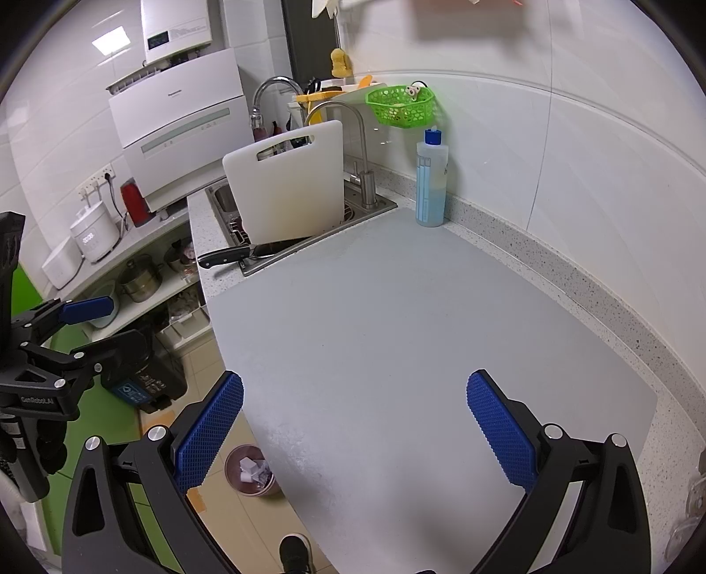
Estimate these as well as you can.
Camera-to-grey mat at pixel [419, 318] range, in inches? Answer in JSON.
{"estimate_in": 16}

Give the 3D distance separating pixel [501, 321] and the grey mat at pixel [419, 318]. I need it in inches. Answer in JSON.
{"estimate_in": 5}

how far away is pixel [261, 365] from the camera in this shot
I need it in inches. Answer in JSON.
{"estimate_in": 15}

How far into the scene is pixel [308, 417], counting from the camera, in inches? Answer in JSON.
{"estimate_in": 12}

How far does pixel [205, 377] lie from the point of view of this shot, in inches? Answer in JSON.
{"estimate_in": 51}

